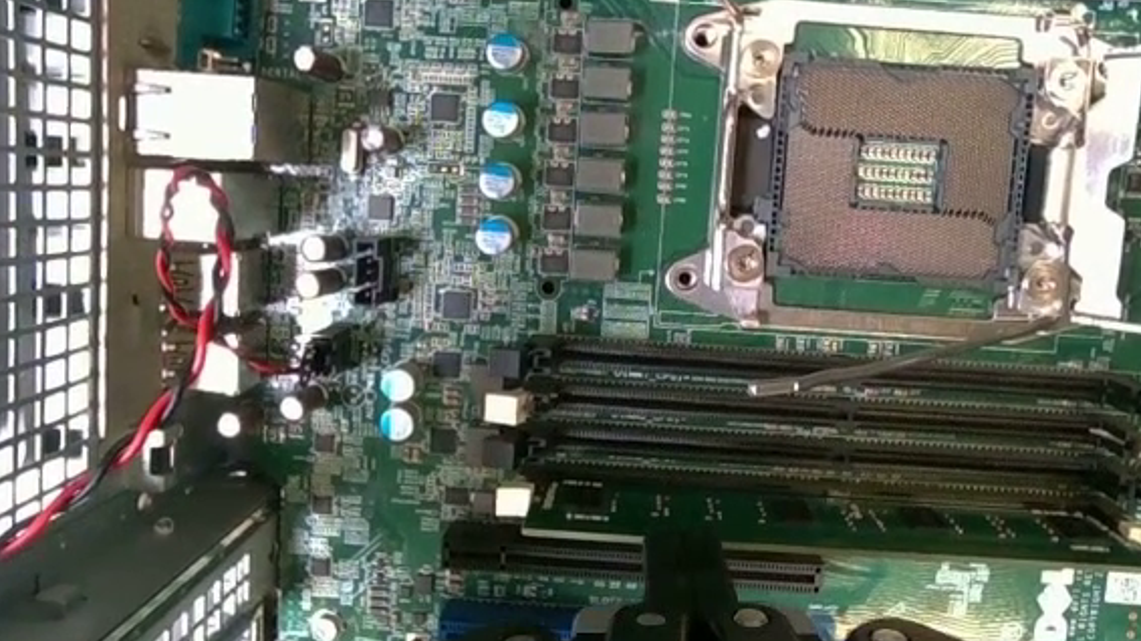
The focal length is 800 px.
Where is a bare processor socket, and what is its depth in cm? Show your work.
Pixel: (896, 160)
Edges: (713, 157), (1110, 180)
Span in pixels = sqrt((1110 - 713)^2 + (180 - 157)^2) = 398 px
Actual span ≈ 8.8 cm
Depth = focal length * actual span / span in pixels = 800 * 8.8 / 398 = 17.7 cm
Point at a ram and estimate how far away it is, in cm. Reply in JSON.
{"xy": [888, 521], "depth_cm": 17.6}
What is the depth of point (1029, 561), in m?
0.162
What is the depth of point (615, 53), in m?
0.179
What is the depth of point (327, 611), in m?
0.197
